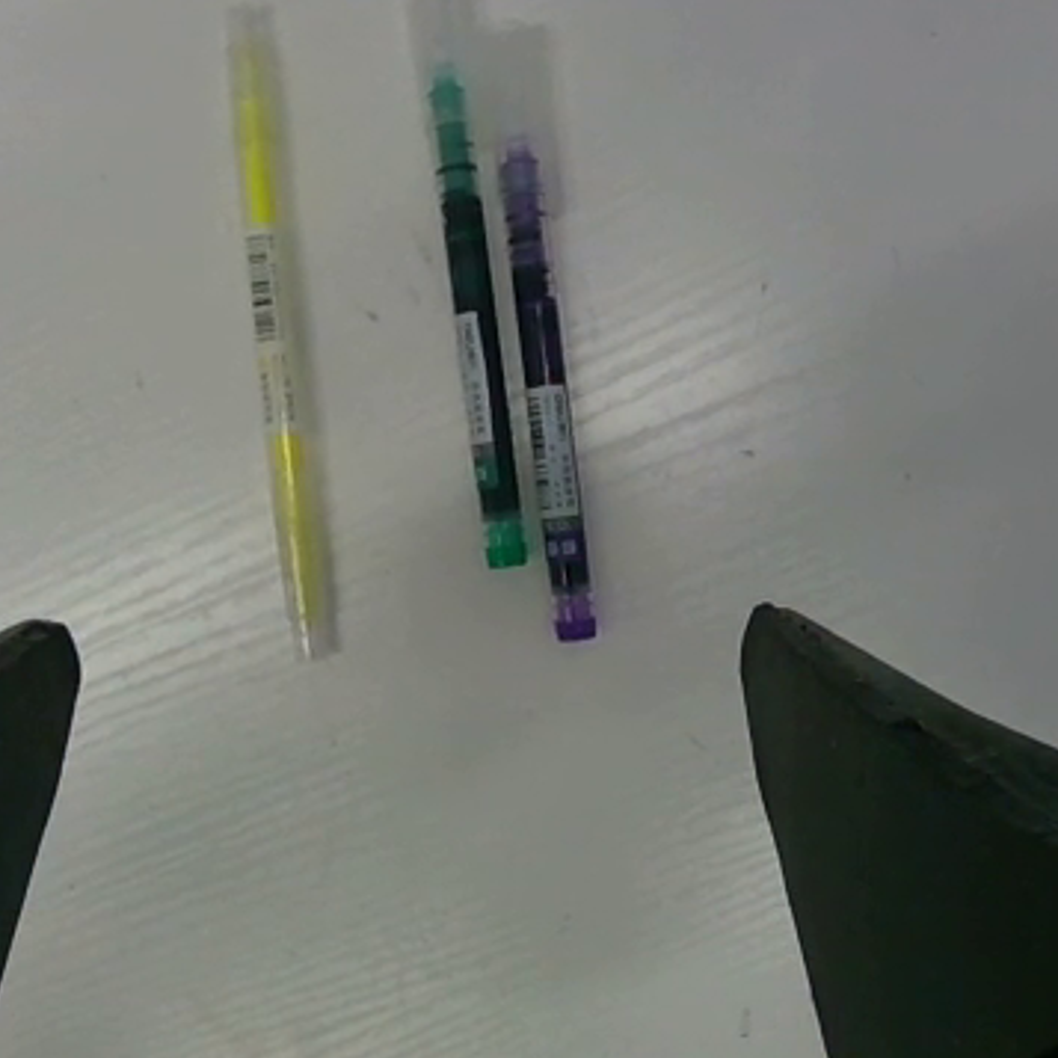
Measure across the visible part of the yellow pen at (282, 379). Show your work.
Actual span: about 15.3 cm
Opposite edges: (246, 6), (310, 655)
Apparent span = sqrt((310 - 246)^2 + (655 - 6)^2) = 652 px
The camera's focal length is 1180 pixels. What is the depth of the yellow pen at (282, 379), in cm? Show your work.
Depth = focal length * actual span / apparent span = 1180 * 15.3 / 652 = 27.7 cm
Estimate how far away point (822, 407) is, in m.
0.265
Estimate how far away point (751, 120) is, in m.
0.266
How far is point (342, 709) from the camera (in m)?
0.273
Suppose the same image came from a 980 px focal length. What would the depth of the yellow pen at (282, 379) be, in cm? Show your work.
Depth = focal length * actual span / apparent span = 980 * 15.3 / 652 = 23.0 cm
